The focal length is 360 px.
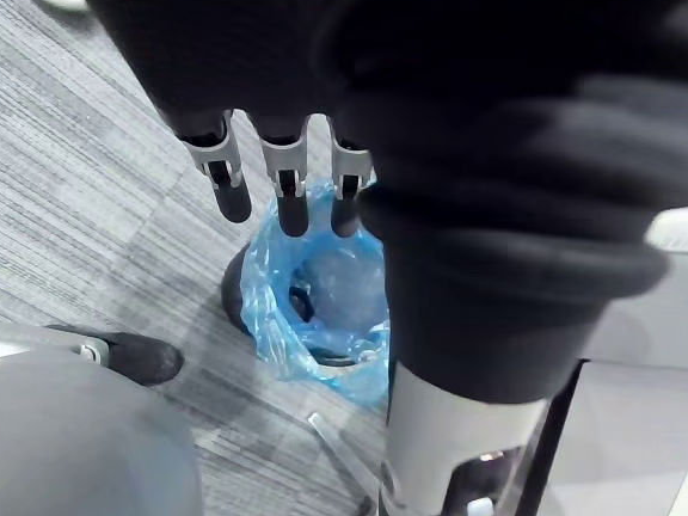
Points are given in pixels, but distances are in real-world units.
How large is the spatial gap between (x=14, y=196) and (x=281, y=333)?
0.409 meters

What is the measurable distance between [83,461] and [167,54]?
173mm

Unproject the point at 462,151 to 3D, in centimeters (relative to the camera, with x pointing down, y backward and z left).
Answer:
(-1.5, -5.3, -1.7)

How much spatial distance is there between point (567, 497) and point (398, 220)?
3.391 feet

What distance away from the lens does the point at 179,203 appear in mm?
559

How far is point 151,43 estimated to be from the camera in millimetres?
70

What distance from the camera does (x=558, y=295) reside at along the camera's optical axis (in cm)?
5.7

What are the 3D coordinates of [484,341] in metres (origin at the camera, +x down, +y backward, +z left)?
(0.015, -0.065, -0.026)

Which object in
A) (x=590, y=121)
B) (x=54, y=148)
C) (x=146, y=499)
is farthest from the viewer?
(x=54, y=148)

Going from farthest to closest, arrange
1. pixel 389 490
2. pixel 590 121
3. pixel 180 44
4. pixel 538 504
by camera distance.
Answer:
1. pixel 538 504
2. pixel 389 490
3. pixel 180 44
4. pixel 590 121

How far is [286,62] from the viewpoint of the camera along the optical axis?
0.221ft

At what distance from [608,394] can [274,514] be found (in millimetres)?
830

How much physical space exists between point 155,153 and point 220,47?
1.813 ft

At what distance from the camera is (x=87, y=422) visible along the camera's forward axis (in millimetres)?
184

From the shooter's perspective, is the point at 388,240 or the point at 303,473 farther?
the point at 303,473

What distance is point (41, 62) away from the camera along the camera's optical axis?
19.66 inches

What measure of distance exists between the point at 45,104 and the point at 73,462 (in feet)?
1.695

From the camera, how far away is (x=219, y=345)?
0.571 metres

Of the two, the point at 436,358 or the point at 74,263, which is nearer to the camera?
the point at 436,358

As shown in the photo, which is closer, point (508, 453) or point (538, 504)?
point (508, 453)

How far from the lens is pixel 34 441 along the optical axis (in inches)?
5.97

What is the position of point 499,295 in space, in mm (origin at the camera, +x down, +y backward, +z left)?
(6, -59, -26)

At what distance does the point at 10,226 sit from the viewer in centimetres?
47.5
